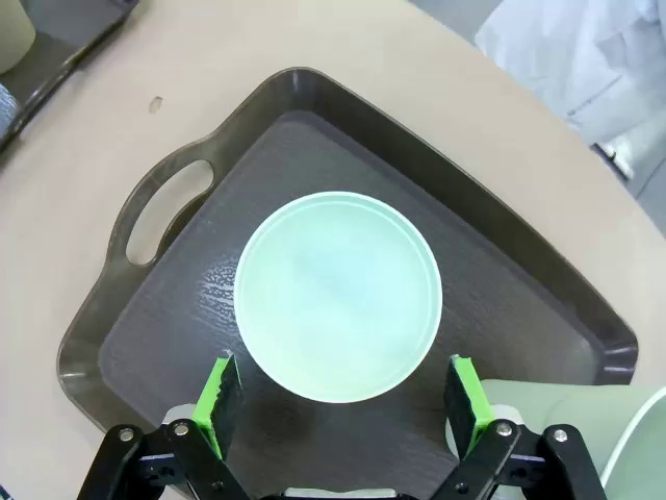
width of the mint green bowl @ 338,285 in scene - 11.2 cm.
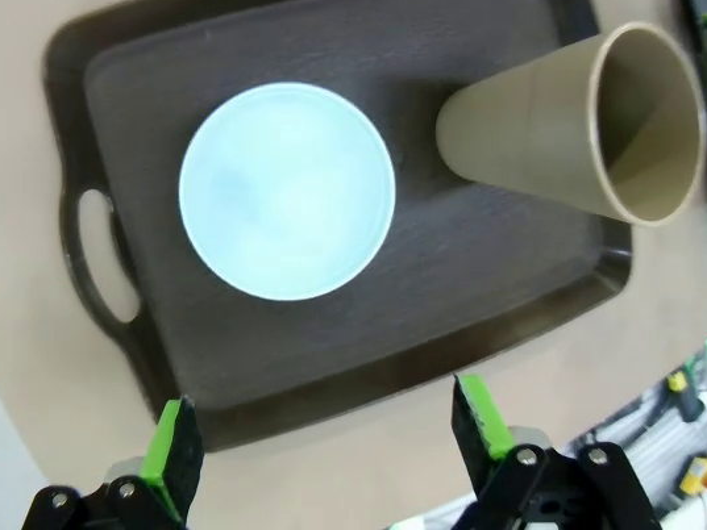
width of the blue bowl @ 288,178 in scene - 12.9 cm.
